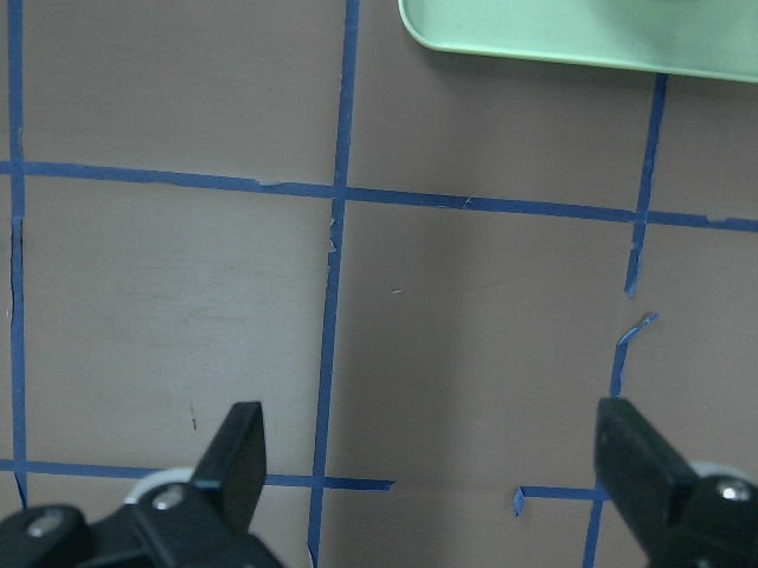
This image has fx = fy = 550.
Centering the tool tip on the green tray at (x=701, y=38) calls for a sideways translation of 22.0 centimeters to the right.
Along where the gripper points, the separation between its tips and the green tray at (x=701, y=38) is 30.5 centimeters.
